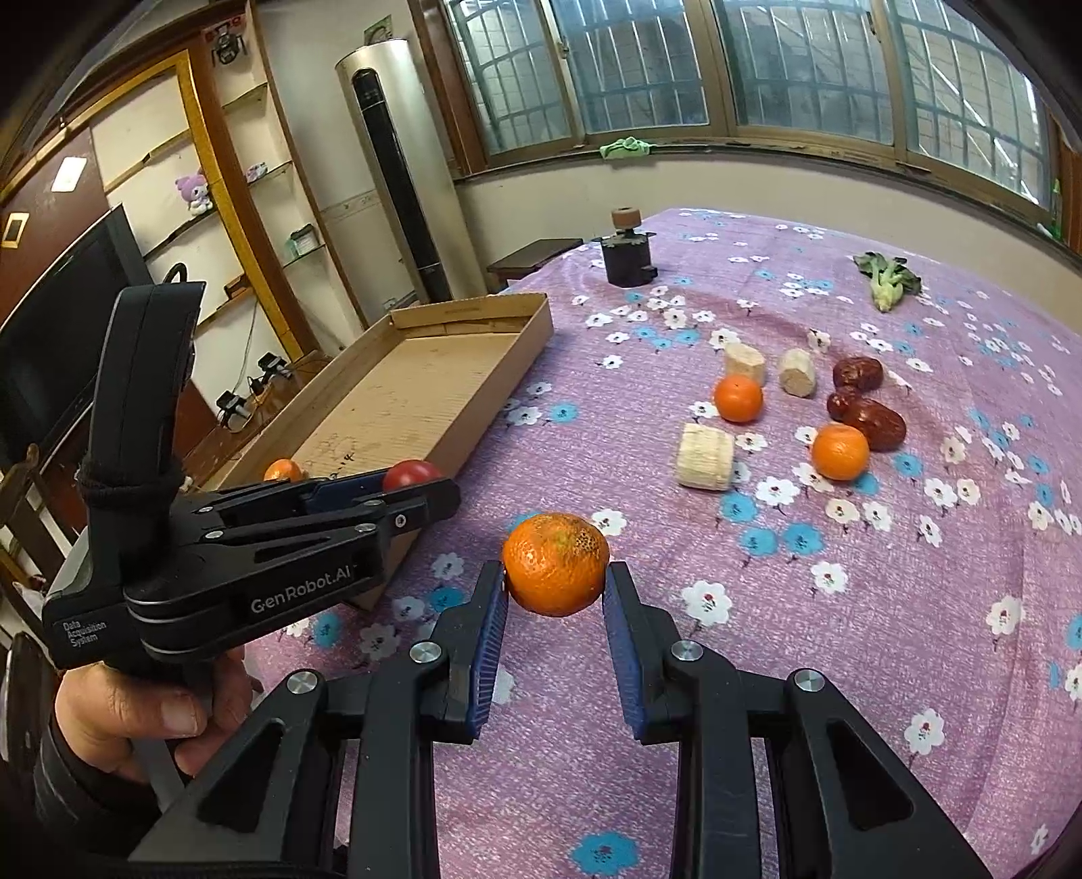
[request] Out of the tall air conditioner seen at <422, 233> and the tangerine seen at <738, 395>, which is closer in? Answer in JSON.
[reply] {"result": "tangerine"}
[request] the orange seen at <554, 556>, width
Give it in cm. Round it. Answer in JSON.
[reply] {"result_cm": 3}
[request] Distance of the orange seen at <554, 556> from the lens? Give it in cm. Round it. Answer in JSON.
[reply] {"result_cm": 11}
